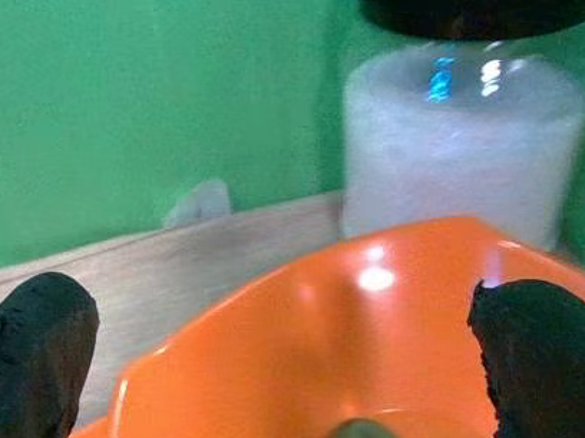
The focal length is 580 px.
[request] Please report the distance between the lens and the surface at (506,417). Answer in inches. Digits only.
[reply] 3.6
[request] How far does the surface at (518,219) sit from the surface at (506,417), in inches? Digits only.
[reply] 7.4
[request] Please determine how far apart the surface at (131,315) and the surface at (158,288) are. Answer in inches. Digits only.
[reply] 0.9
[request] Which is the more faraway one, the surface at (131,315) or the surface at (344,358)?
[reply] surface at (131,315)
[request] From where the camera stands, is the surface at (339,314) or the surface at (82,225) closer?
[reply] surface at (339,314)
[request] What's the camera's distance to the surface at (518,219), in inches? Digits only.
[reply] 10.4
